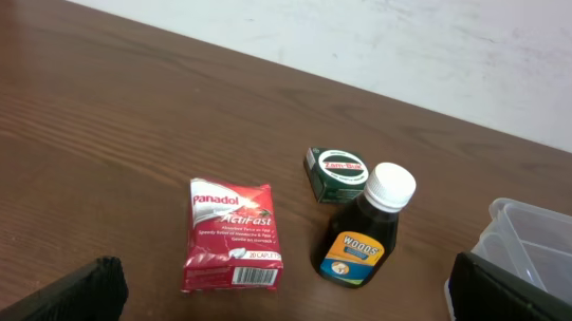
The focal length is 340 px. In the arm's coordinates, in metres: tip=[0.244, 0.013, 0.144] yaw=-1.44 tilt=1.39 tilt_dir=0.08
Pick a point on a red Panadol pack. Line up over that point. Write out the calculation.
Red Panadol pack: at (232, 237)
Where the gripper would land: below the image
Error right in the image ≈ -0.002 m
Error up in the image ≈ 0.106 m
Image right, in the arm's axes = (cos(yaw), sin(yaw)) = (cos(-1.44), sin(-1.44)) = (0.130, -0.991)
Image up, in the arm's axes = (-sin(yaw), cos(yaw)) = (0.991, 0.130)
Move = error right × image right + error up × image up = -0.002 × (0.130, -0.991) + 0.106 × (0.991, 0.130) = (0.105, 0.016) m
Goal = tip + move = (0.244, 0.013) + (0.105, 0.016) = (0.349, 0.029) m
Distance to move = √(0.105² + 0.016²) = 0.106 m
Lined up before moving (within 0.02 m)? 0.106 ≥ 0.02, so no
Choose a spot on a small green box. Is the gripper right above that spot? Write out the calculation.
Small green box: at (335, 173)
Where the gripper would land: below the image
Error right in the image ≈ 0.095 m
Error up in the image ≈ 0.214 m
Image right, in the arm's axes = (cos(yaw), sin(yaw)) = (cos(-1.44), sin(-1.44)) = (0.130, -0.991)
Image up, in the arm's axes = (-sin(yaw), cos(yaw)) = (0.991, 0.130)
Move = error right × image right + error up × image up = 0.095 × (0.130, -0.991) + 0.214 × (0.991, 0.130) = (0.224, -0.066) m
Goal = tip + move = (0.244, 0.013) + (0.224, -0.066) = (0.468, -0.053) m
Distance to move = √(0.224² + (-0.066)²) = 0.234 m
Lined up (within 0.02 m)? 0.234 ≥ 0.02, so no
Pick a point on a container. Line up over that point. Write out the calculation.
Container: at (563, 240)
Where the gripper would land: below the image
Error right in the image ≈ 0.243 m
Error up in the image ≈ 0.111 m
Image right, in the arm's axes = (cos(yaw), sin(yaw)) = (cos(-1.44), sin(-1.44)) = (0.130, -0.991)
Image up, in the arm's axes = (-sin(yaw), cos(yaw)) = (0.991, 0.130)
Move = error right × image right + error up × image up = 0.243 × (0.130, -0.991) + 0.111 × (0.991, 0.130) = (0.142, -0.226) m
Goal = tip + move = (0.244, 0.013) + (0.142, -0.226) = (0.386, -0.213) m
Distance to move = √(0.142² + (-0.226)²) = 0.267 m
Lined up before moving (within 0.02 m)? 0.267 ≥ 0.02, so no
